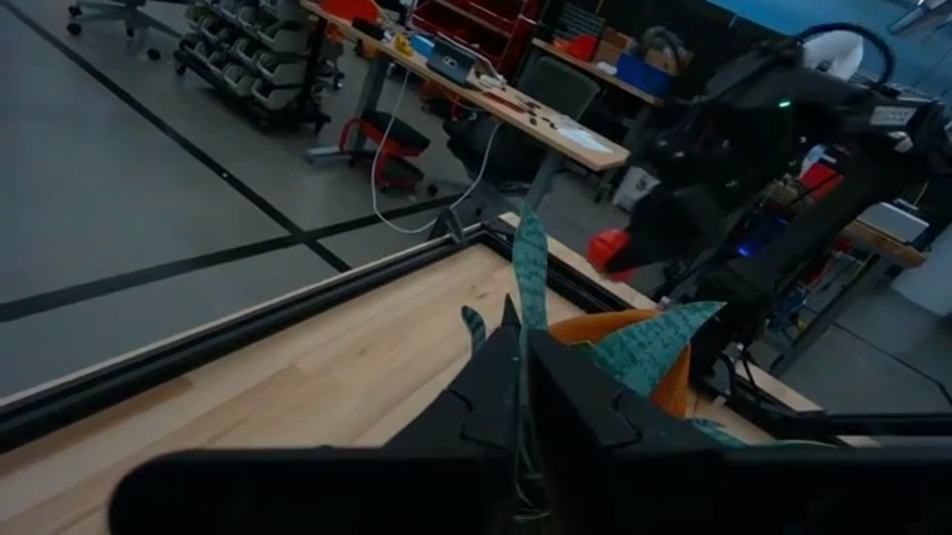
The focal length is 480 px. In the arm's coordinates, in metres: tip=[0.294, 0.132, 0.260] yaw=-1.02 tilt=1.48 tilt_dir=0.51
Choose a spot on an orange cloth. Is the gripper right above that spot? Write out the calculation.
Orange cloth: pixel (583, 329)
Going straight down, the gripper lands: below the picture
Error right in the picture ≈ 0.093 m
Error up in the picture ≈ 0.174 m
Picture right, in the arm's axes = (cos(yaw), sin(yaw)) = (cos(-1.02), sin(-1.02)) = (0.523, -0.852)
Picture up, in the arm's axes = (-sin(yaw), cos(yaw)) = (0.852, 0.523)
Move = error right × picture right + error up × picture up = 0.093 × (0.523, -0.852) + 0.174 × (0.852, 0.523) = (0.197, 0.012) m
New position = tip + move = (0.294, 0.132) + (0.197, 0.012) = (0.491, 0.144) m
Distance to move = √(0.197² + 0.012²) = 0.197 m
Lined up (within 0.02 m)? 0.197 ≥ 0.02, so no
